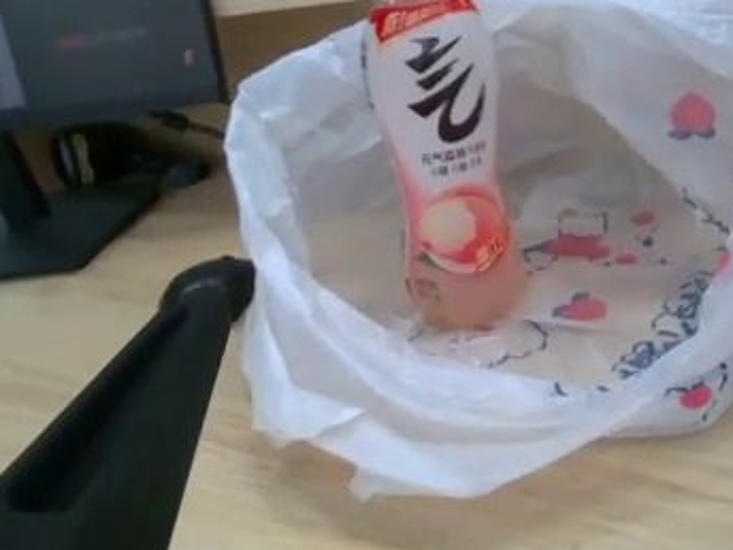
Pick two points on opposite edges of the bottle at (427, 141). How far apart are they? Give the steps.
Actual size ≈ 5.3 cm
Edge pixels: (389, 147), (495, 133)
Size in the image = √((495 - 389)² + (147 - 133)²) = 107 px
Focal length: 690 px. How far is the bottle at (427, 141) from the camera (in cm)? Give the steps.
Distance from the camera = focal length · actual size / size in the image = 690 · 5.3 / 107 = 34.2 cm
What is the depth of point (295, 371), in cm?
29.0
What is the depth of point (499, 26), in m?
0.386
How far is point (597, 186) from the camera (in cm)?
49.1
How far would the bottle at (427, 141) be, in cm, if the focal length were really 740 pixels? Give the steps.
Distance from the camera = focal length · actual size / size in the image = 740 · 5.3 / 107 = 36.7 cm
